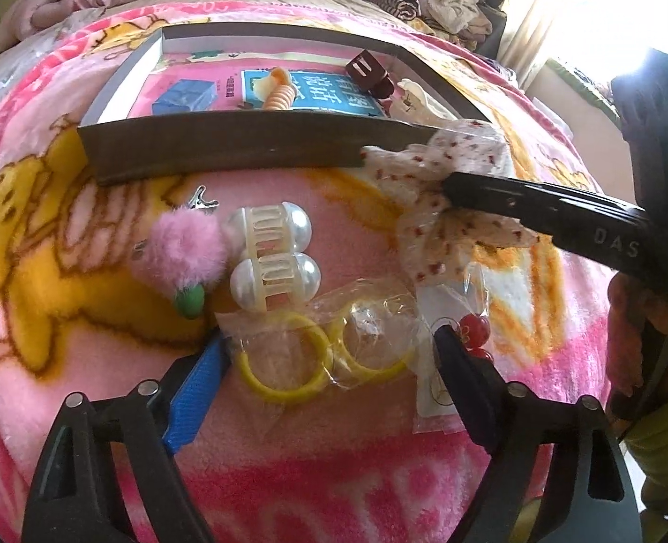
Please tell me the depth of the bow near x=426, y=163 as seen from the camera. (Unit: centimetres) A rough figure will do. 13 centimetres from the camera.
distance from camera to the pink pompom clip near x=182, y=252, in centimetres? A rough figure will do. Its depth is about 9 centimetres.
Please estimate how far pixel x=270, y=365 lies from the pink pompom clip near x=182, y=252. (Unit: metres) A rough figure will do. roughly 0.05 metres
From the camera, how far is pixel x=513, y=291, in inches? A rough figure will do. It's 7 inches away.
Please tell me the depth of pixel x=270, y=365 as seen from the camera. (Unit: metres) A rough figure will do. It's roughly 0.10 metres from the lens.
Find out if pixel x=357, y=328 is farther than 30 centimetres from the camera no
